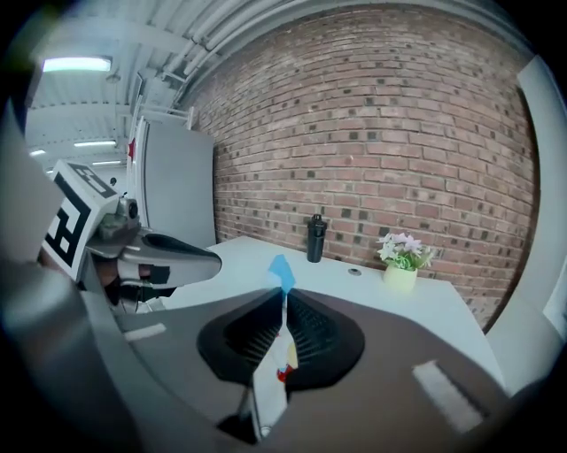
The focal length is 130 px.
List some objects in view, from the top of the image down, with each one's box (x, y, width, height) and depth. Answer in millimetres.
black water bottle: [307, 214, 20, 49]; 536 mm
flower pot: [384, 265, 33, 28]; 368 mm

